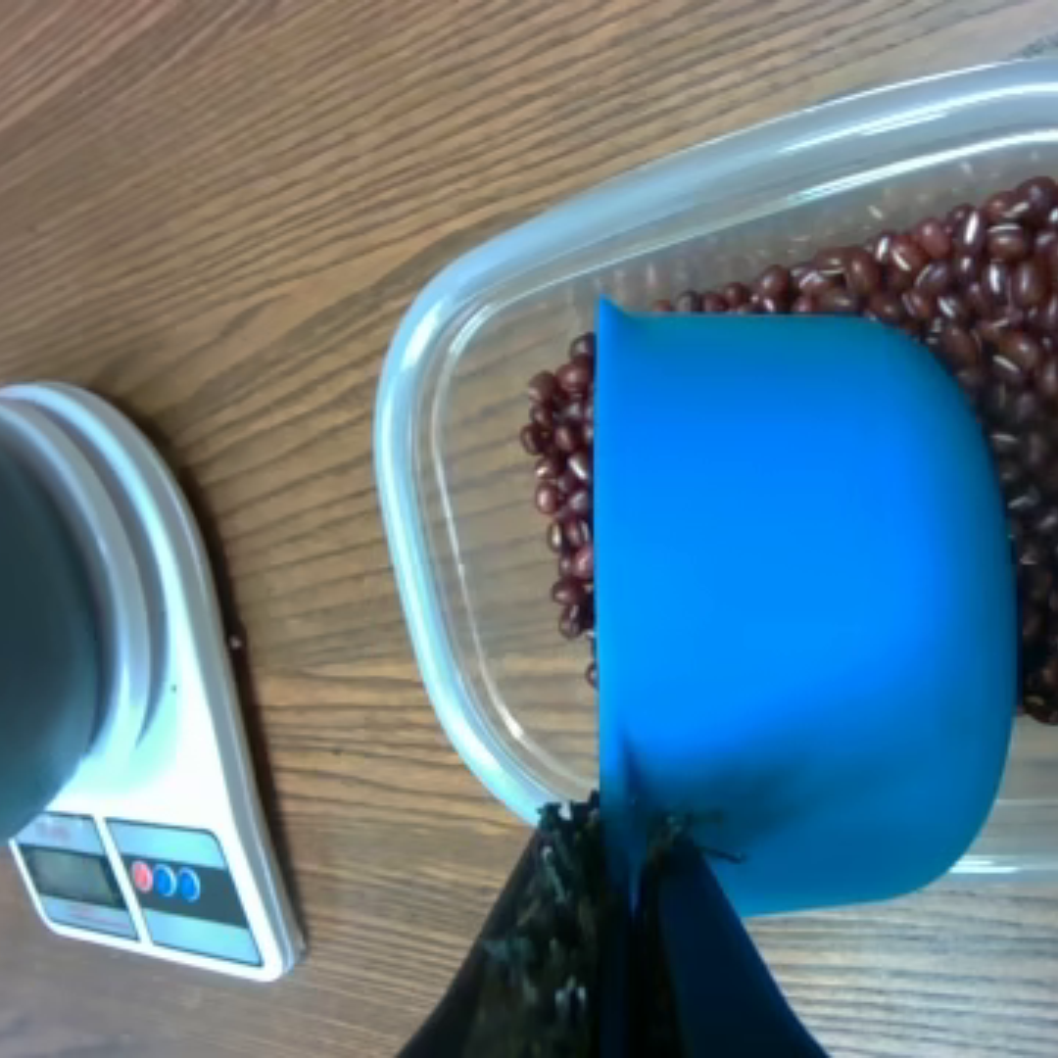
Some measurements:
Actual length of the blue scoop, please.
Maybe 3.0 inches.
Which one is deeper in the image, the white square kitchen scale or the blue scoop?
It's the white square kitchen scale.
